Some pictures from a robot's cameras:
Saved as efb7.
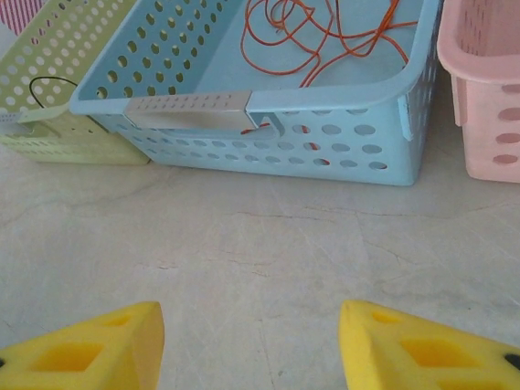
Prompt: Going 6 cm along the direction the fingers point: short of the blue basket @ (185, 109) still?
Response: Yes.

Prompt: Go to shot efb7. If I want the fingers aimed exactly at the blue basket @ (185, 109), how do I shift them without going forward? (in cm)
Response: Left 2.9 cm, up 3.0 cm.

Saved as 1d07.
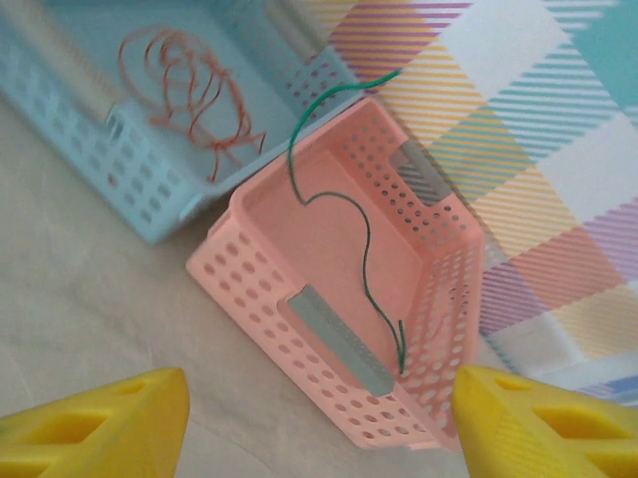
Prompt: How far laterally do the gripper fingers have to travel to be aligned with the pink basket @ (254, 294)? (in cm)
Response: Left 4.0 cm.

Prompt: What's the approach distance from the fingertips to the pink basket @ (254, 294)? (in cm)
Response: About 13.8 cm.

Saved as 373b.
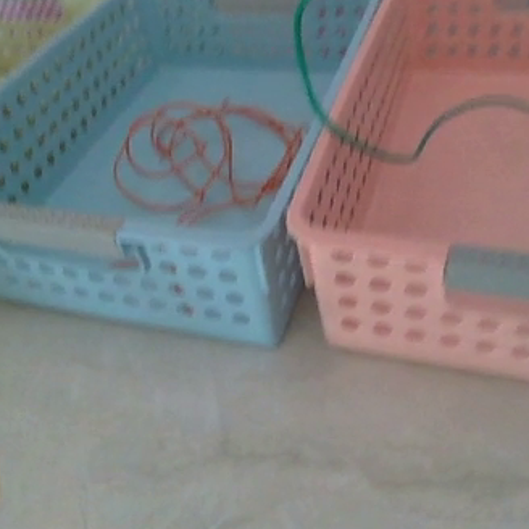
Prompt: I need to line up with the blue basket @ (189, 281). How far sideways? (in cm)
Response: Left 4.2 cm.

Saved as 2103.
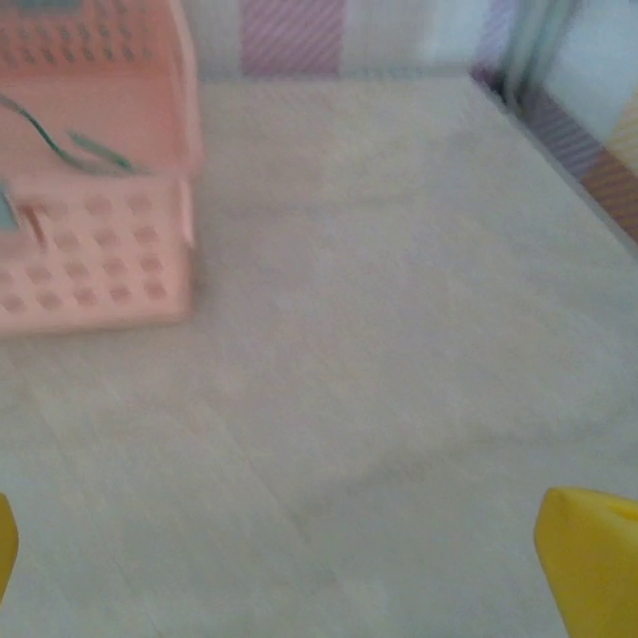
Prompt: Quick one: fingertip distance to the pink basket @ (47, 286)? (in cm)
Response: About 15.6 cm.

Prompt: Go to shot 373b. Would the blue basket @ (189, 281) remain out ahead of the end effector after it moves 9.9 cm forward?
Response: Yes.

